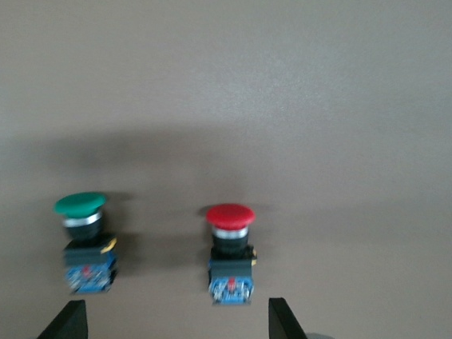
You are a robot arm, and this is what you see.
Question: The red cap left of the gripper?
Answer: nope

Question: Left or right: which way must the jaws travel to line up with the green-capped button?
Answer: left

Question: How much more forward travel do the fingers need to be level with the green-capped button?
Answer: 3.4in

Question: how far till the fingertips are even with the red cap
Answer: 3.5in

